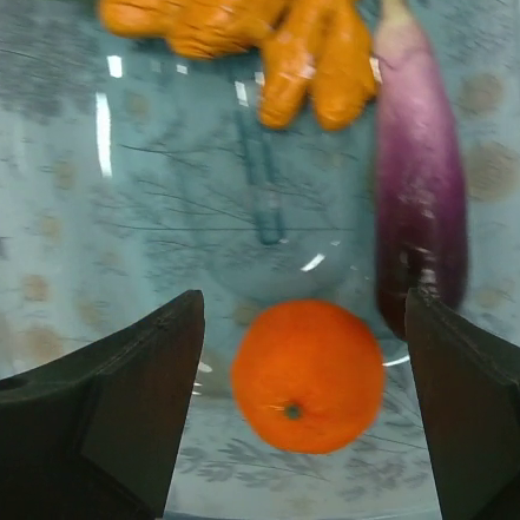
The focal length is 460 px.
**Question:** Which border of the frame, left or right, lies nearest the eggplant?
A. right
B. left
**Answer:** A

**Question:** Which side, right or left, should the arm veer to deliberately nudge the eggplant?
A. left
B. right
**Answer:** B

